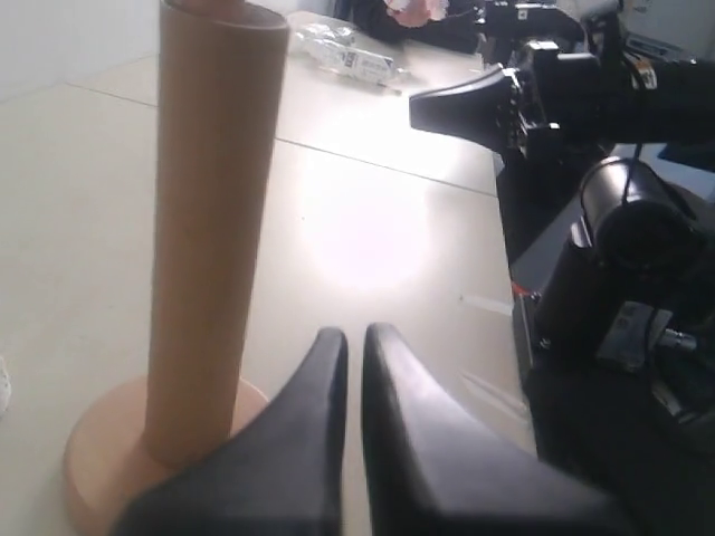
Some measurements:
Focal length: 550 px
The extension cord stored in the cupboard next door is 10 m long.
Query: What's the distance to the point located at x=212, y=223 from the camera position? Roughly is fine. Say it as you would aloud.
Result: two hundred thirty-three millimetres
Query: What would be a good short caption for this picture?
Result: Robot workspace with a pale table
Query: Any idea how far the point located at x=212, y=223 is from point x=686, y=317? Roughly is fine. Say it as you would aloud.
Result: four hundred nine millimetres
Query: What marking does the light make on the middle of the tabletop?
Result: It makes a bright, whitish patch of glare that fades out at the edges.
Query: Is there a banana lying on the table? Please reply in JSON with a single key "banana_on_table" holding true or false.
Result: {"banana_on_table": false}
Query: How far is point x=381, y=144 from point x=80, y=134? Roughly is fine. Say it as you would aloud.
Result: four hundred twenty-eight millimetres
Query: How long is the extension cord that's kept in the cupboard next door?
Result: 10 m
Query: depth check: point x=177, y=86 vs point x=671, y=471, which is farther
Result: point x=671, y=471
